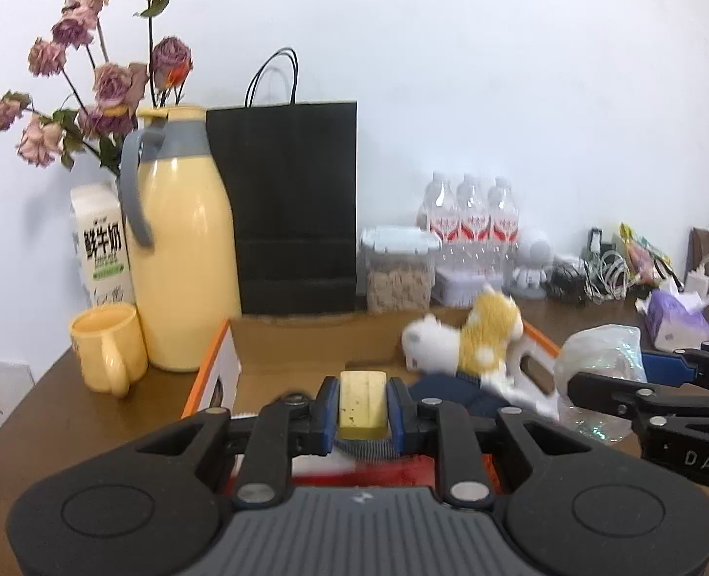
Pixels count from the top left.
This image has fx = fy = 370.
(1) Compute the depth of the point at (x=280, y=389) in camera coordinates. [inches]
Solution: 15.1 in
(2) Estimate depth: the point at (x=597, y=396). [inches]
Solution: 5.8 in
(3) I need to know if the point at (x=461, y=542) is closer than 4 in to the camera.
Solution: yes
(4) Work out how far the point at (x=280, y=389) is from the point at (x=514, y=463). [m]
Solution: 0.341 m
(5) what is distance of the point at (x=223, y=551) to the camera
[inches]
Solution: 1.6 in
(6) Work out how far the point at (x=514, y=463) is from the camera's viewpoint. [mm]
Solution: 72 mm
